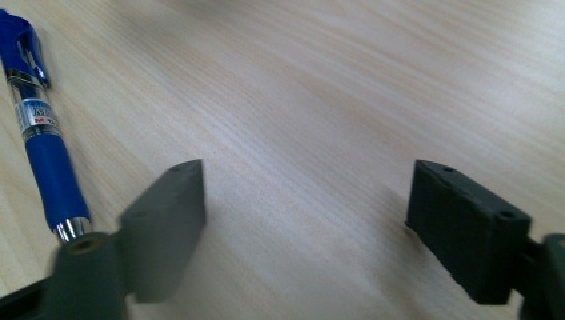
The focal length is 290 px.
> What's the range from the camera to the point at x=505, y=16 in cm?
about 16.4 cm
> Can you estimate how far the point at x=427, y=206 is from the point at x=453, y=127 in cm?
about 6.3 cm
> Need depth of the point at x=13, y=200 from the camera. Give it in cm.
about 10.7 cm
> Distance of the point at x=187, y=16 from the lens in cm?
about 15.9 cm
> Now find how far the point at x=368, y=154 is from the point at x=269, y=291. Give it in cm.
about 6.5 cm
